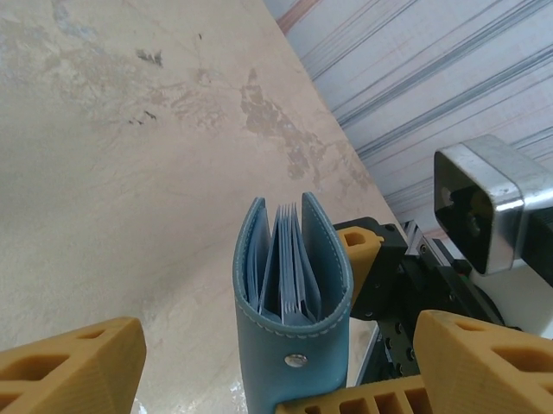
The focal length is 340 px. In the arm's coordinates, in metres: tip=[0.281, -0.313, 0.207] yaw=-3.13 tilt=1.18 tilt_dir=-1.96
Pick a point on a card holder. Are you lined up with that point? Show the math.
Card holder: at (292, 279)
Spot straight below the gripper: (275, 327)
Offset right in the image ≈ 0.006 m
Offset up in the image ≈ 0.016 m
Image right, in the arm's axes = (cos(yaw), sin(yaw)) = (cos(-3.13), sin(-3.13)) = (-1.000, -0.012)
Image up, in the arm's axes = (-sin(yaw), cos(yaw)) = (0.012, -1.000)
Move = offset right × image right + offset up × image up = 0.006 × (-1.000, -0.012) + 0.016 × (0.012, -1.000) = (-0.006, -0.016) m
Target = tip + move = (0.281, -0.313) + (-0.006, -0.016) = (0.275, -0.329) m
Distance to move = √((-0.006)² + (-0.016)²) = 0.017 m
Lined up (within 0.02 m)? 0.017 < 0.02, so yes
